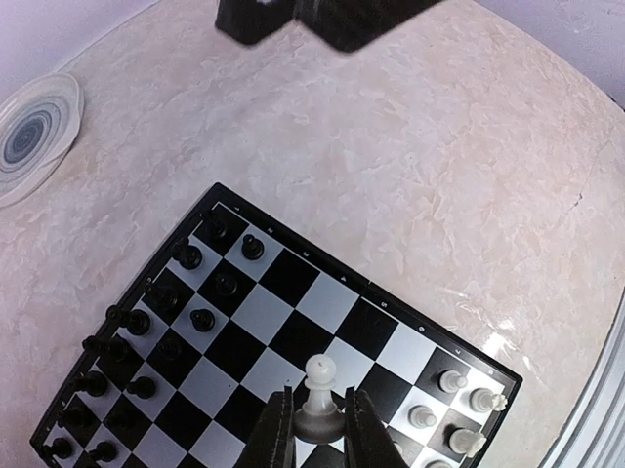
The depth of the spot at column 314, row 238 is 10.5 in.
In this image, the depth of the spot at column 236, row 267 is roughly 9.4 in.
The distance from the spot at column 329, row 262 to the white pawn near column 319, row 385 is 6.0 in.
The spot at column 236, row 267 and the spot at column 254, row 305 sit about 1.2 in from each other.
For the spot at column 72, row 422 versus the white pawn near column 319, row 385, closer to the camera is the white pawn near column 319, row 385.
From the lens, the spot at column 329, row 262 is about 9.5 in away.
